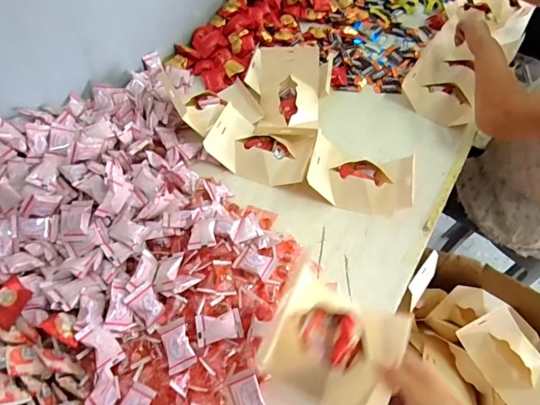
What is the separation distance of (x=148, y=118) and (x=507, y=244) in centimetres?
89.0

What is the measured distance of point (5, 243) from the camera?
564mm

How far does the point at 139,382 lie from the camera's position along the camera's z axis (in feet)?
1.618

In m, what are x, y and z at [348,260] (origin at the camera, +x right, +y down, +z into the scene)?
(0.133, 0.099, 0.643)

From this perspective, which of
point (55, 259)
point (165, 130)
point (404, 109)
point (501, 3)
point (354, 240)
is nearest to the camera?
point (55, 259)

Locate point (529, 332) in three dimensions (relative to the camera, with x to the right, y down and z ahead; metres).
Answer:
(0.581, 0.290, 0.844)

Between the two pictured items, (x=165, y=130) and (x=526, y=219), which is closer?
(x=165, y=130)

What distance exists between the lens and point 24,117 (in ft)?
2.065

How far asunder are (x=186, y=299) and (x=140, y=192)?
0.623 feet

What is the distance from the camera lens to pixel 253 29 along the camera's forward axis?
0.926m

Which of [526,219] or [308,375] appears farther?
[526,219]

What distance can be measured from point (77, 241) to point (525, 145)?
0.898 m

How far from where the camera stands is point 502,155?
3.044 ft

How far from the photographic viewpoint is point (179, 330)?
1.699ft

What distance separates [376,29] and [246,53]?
14.98 inches

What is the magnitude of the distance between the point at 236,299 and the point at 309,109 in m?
0.442

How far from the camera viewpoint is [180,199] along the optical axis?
24.92 inches

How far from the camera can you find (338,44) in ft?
3.142

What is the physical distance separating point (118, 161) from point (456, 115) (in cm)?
71.2

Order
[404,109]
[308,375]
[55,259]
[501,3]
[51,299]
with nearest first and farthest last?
[308,375], [51,299], [55,259], [404,109], [501,3]

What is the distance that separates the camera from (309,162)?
2.209 ft

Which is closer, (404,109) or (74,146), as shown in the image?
(74,146)

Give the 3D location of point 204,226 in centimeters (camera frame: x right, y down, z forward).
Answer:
(-10.3, 3.8, 59.5)
